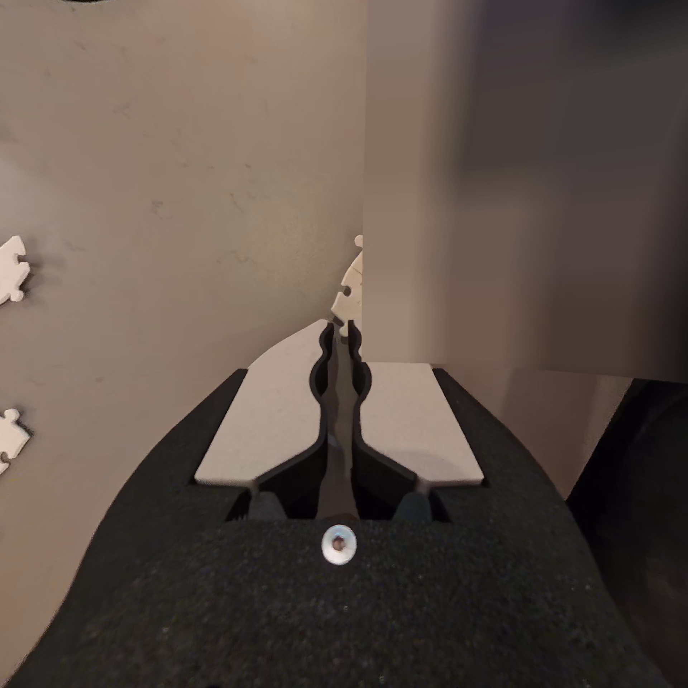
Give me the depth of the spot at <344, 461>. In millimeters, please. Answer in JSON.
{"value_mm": 152}

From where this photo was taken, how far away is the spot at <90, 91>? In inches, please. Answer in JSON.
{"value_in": 6.1}

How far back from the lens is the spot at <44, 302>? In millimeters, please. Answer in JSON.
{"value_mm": 145}

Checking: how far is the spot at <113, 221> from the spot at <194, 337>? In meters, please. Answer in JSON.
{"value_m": 0.074}

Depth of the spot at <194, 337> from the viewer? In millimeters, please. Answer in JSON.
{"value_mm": 150}

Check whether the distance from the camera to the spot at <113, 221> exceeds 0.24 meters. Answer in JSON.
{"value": false}

